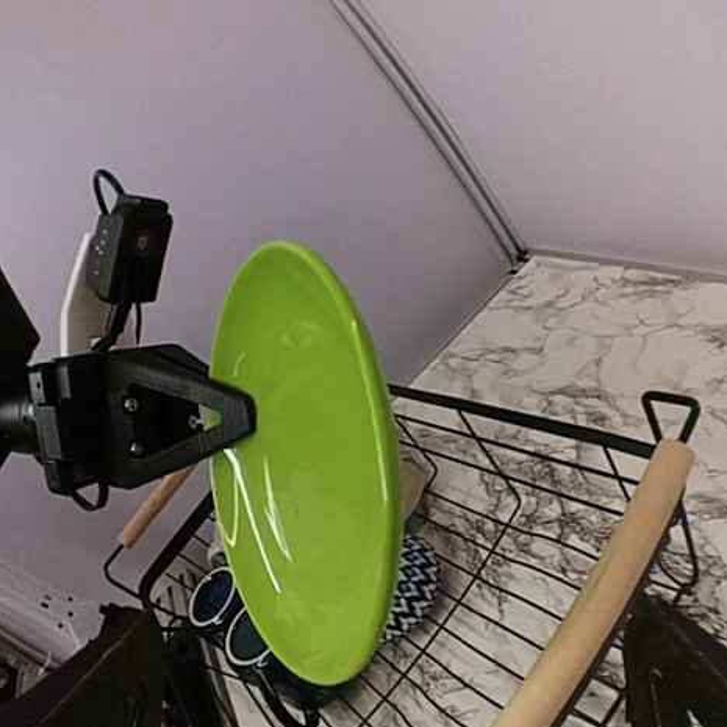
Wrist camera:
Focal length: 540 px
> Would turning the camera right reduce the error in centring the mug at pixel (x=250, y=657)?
No.
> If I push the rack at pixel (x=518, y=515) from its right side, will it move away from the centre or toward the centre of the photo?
Toward the centre.
